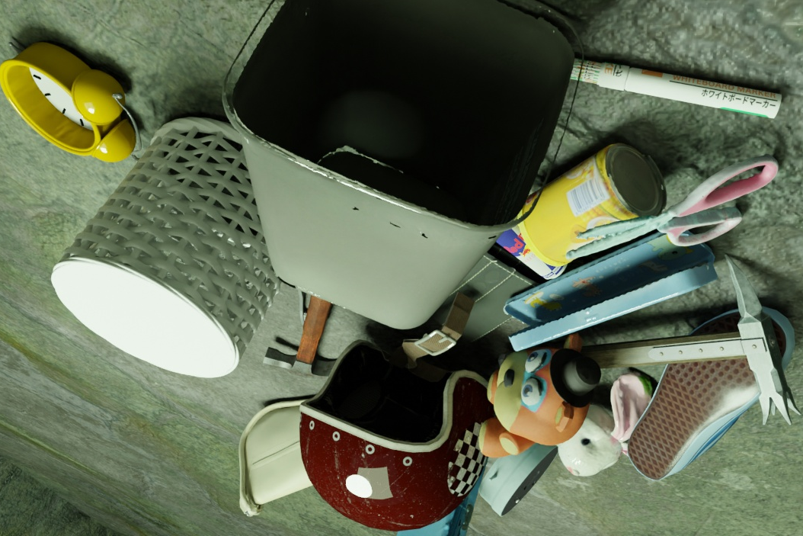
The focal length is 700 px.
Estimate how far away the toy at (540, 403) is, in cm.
70.7
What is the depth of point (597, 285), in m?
0.617
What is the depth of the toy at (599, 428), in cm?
82.4
